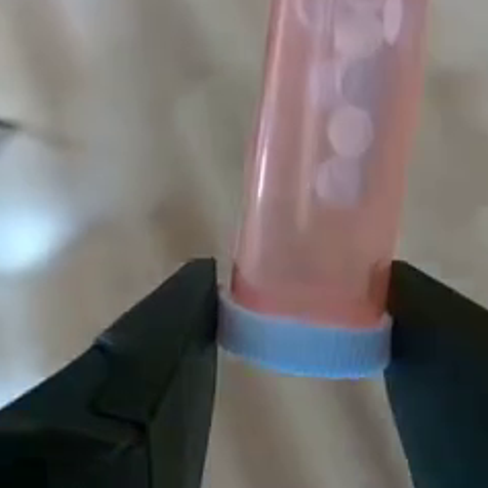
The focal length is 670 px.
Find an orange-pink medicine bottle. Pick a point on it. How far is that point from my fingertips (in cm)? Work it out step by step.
Where the fingertips would meet: pixel (310, 294), depth ≈ 11.0 cm
Orange-pink medicine bottle: pixel (306, 318), depth ≈ 8.9 cm
Forward = object depth − fingertip depth = 8.9 − 11.0 = -2.1 cm
Right of the fingertips ≈ -0.2 cm
Down from the fingertips ≈ 0.0 cm
Total distance = √(forward² + right² + down²) = √((-2.1)² + (-0.2)² + 0.0²) = 2.1 cm
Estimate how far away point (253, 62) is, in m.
0.38
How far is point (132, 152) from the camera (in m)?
0.43
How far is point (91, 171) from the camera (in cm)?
45.7
